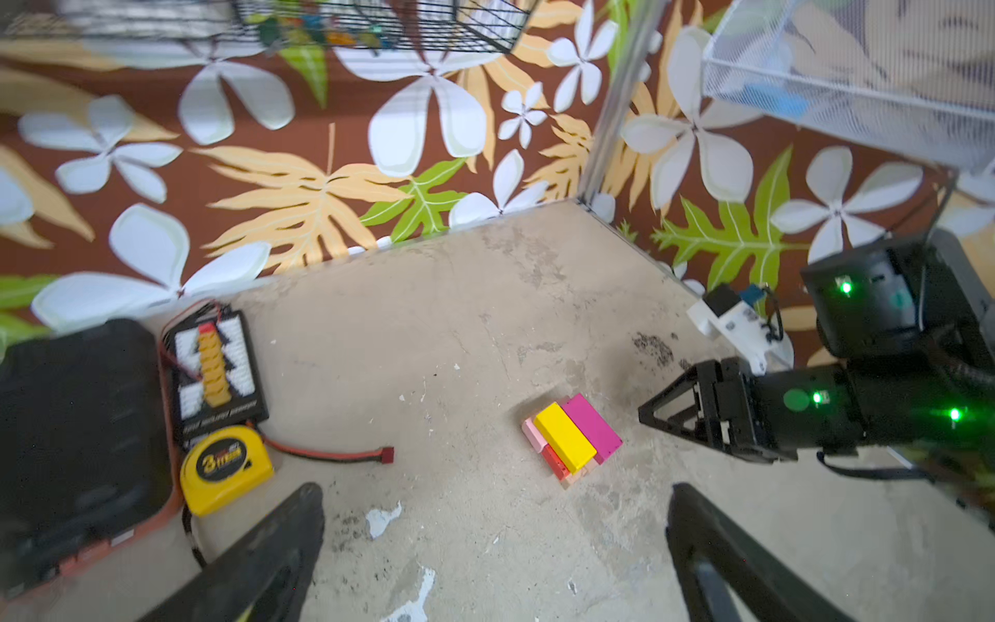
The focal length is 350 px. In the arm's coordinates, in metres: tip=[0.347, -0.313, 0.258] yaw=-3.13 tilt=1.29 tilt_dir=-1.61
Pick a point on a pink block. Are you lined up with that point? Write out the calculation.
Pink block: pixel (582, 413)
Going straight down, the gripper lands: below the image
Error right in the image: about 0.122 m
Error up in the image: about 0.152 m
Image right, in the arm's axes = (cos(yaw), sin(yaw)) = (cos(-3.13), sin(-3.13)) = (-1.000, -0.012)
Image up, in the arm's axes = (-sin(yaw), cos(yaw)) = (0.012, -1.000)
Move = error right * image right + error up * image up = 0.122 * (-1.000, -0.012) + 0.152 * (0.012, -1.000) = (-0.120, -0.153) m
Target = tip + move = (0.347, -0.313) + (-0.120, -0.153) = (0.227, -0.466) m
Distance to move = sqrt((-0.120)^2 + (-0.153)^2) = 0.194 m
Lined up (within 0.02 m)? 0.194 >= 0.02, so no
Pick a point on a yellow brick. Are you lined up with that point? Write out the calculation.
Yellow brick: pixel (571, 446)
Going straight down, the gripper lands: below the image
Error right in the image: about 0.106 m
Error up in the image: about 0.120 m
Image right, in the arm's axes = (cos(yaw), sin(yaw)) = (cos(-3.13), sin(-3.13)) = (-1.000, -0.012)
Image up, in the arm's axes = (-sin(yaw), cos(yaw)) = (0.012, -1.000)
Move = error right * image right + error up * image up = 0.106 * (-1.000, -0.012) + 0.120 * (0.012, -1.000) = (-0.105, -0.121) m
Target = tip + move = (0.347, -0.313) + (-0.105, -0.121) = (0.242, -0.434) m
Distance to move = sqrt((-0.105)^2 + (-0.121)^2) = 0.160 m
Lined up (within 0.02 m)? 0.160 >= 0.02, so no
